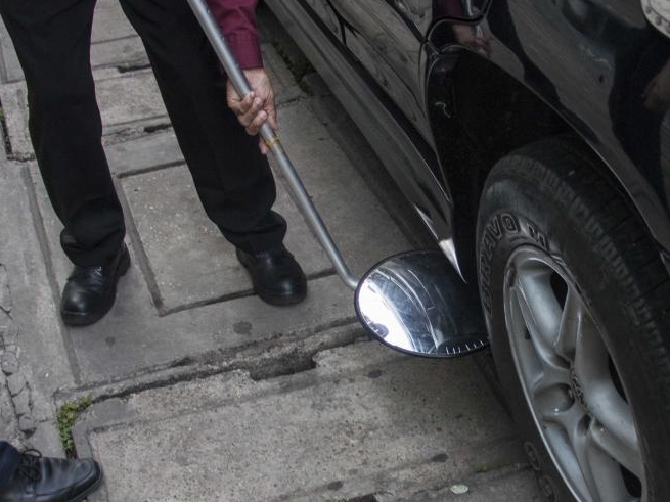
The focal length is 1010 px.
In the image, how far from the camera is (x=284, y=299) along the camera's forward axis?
2.82m

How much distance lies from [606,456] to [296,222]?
5.03 feet

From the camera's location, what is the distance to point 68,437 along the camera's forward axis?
2.48m

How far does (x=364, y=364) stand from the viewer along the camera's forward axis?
262 cm

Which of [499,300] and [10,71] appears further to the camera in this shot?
[10,71]

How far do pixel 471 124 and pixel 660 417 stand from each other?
83cm

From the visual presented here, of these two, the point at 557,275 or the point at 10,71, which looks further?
the point at 10,71

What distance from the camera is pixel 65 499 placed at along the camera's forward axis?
2248 millimetres

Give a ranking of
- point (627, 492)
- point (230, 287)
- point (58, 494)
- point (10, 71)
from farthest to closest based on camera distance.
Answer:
point (10, 71) → point (230, 287) → point (58, 494) → point (627, 492)

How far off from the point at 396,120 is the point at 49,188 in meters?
0.96

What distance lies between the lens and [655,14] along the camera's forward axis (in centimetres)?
135

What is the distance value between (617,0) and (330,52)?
5.24 feet

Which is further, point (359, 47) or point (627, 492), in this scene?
point (359, 47)

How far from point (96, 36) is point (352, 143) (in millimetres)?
1472

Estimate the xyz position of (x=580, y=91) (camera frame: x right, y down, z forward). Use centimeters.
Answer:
(37, -24, 152)

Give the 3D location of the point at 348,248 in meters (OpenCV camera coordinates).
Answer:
(0.04, -0.01, 3.06)

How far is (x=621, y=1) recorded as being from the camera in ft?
4.64

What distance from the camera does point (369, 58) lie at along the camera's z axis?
2549 millimetres

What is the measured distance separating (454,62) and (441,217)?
41cm

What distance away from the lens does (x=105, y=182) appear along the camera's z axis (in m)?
2.76

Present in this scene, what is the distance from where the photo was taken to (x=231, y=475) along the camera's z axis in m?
2.33

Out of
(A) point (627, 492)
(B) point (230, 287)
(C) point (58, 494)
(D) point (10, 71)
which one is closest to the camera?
(A) point (627, 492)

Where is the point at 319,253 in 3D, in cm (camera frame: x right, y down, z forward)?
(-5, 1, 305)
